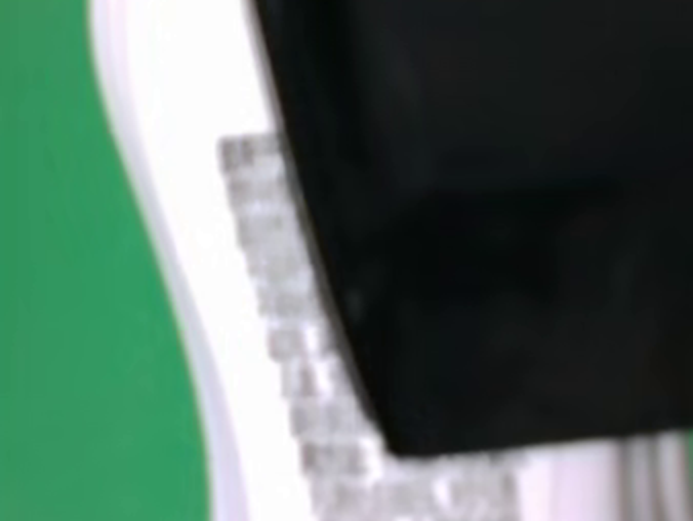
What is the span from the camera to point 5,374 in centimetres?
49.5

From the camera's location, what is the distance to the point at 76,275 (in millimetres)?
482

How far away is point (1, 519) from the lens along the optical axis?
0.463m

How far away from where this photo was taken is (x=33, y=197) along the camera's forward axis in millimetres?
520

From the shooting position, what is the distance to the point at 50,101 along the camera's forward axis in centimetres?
53.5

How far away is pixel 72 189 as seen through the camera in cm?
49.9

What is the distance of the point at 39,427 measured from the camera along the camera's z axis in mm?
470
